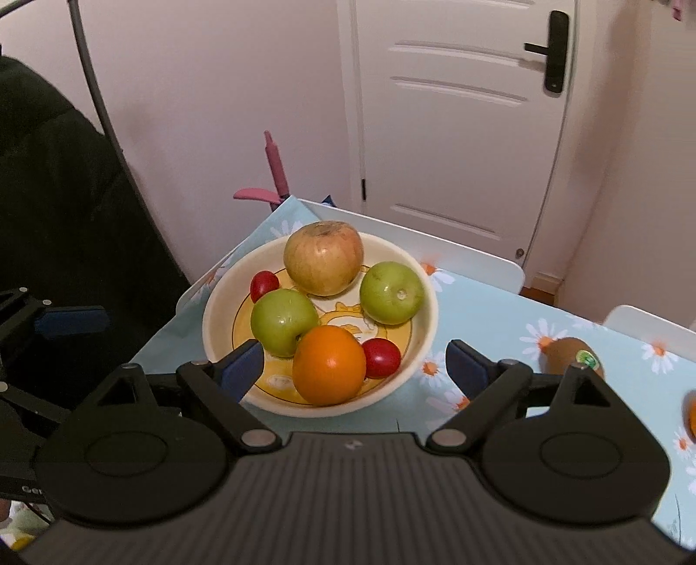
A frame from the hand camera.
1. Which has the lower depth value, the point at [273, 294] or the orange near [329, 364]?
the orange near [329, 364]
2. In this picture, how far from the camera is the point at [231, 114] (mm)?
763 mm
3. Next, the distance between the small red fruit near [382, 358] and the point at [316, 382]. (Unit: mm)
53 mm
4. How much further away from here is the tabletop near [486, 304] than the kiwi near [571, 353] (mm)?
86 mm
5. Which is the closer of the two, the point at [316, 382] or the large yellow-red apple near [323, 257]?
the point at [316, 382]
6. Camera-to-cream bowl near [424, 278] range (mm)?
282 mm
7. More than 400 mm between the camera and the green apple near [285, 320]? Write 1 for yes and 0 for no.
0
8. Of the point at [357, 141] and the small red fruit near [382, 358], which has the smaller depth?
the small red fruit near [382, 358]
